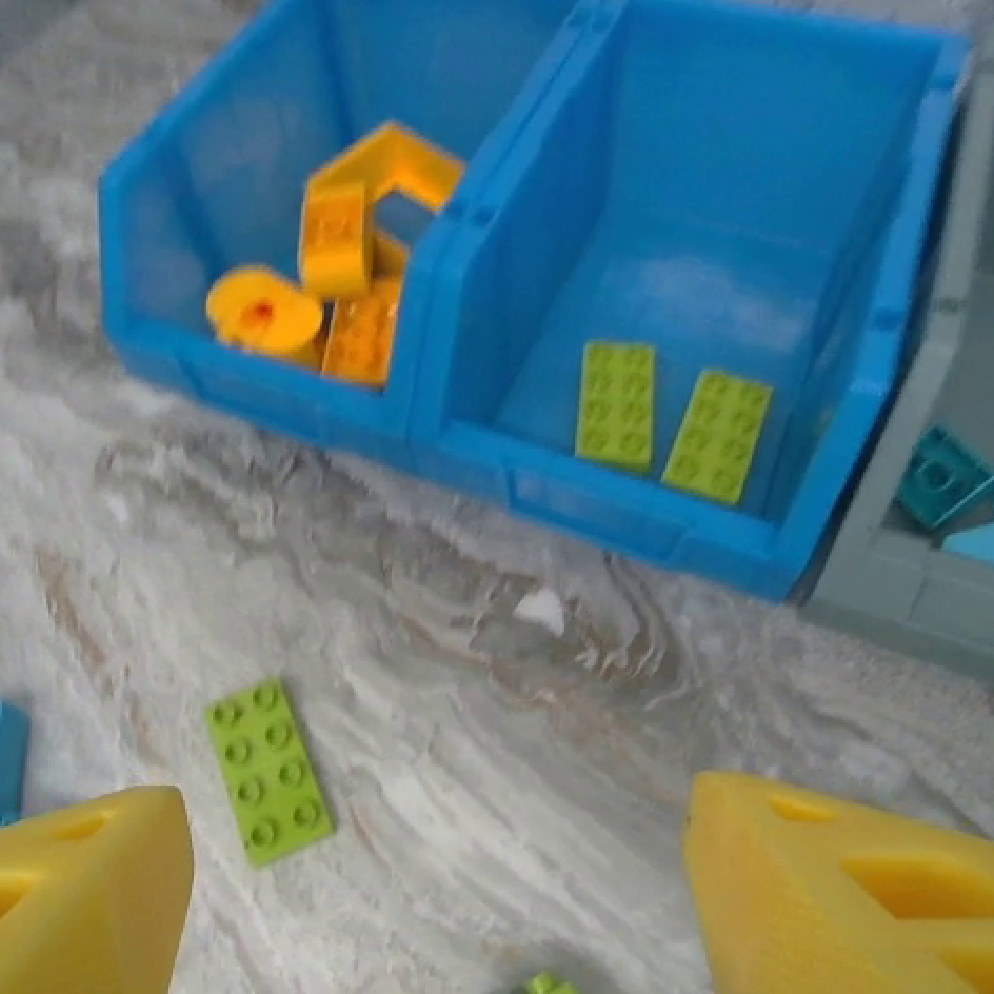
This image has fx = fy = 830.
<question>Locate the green lego located at (281, 809) first; is the blue bin located at (714, 188) on its left or right side in the image?</question>
<answer>Right</answer>
<question>In this photo, which way must the blue bin located at (714, 188) travel vertically to reach the green lego located at (281, 809): up or down?</question>
<answer>Down</answer>
<question>Given a maximum jaw aperture of 6 centimetres, is the green lego located at (281, 809) too wide to be grasped between the jaws? Yes or no?</question>
<answer>No</answer>
